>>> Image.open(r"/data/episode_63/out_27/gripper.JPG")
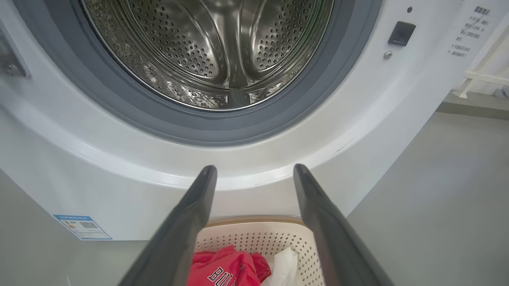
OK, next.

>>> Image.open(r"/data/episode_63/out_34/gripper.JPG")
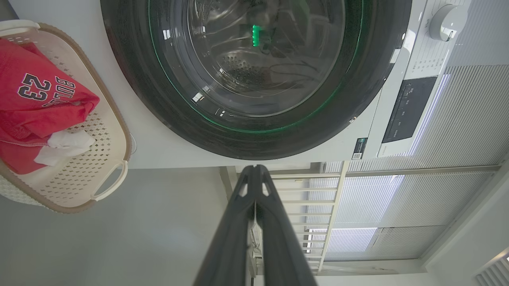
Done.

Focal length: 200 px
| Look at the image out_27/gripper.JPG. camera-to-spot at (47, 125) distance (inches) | 9 |
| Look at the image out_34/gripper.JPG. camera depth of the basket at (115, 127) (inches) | 18 |
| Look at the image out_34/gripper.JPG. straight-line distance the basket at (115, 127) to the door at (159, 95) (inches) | 7 |
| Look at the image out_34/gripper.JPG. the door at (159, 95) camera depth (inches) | 15 |
